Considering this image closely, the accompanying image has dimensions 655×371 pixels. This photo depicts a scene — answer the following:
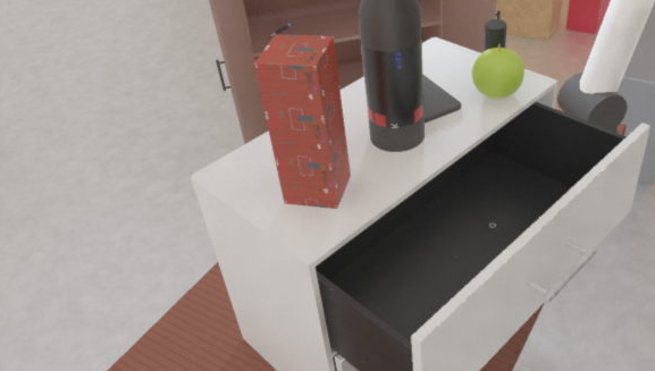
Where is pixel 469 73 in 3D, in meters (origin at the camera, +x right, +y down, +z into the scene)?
(0.223, -0.176, 0.973)

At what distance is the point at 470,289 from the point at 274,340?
1.259 feet

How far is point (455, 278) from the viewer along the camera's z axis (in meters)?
0.87

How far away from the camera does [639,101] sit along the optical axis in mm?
2272

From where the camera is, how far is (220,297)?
1146mm

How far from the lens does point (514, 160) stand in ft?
3.45

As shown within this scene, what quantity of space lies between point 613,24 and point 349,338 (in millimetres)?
837

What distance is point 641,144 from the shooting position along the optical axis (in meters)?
0.84

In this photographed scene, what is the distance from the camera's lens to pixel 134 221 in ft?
8.79

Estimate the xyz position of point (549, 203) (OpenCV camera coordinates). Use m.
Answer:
(0.347, 0.029, 0.963)

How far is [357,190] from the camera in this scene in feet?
2.58

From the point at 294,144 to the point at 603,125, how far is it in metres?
0.83

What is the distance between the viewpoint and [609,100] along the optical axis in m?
1.24

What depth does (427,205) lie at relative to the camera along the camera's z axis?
994 millimetres

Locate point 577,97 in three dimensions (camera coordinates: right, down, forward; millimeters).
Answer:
(520, -184, 1276)
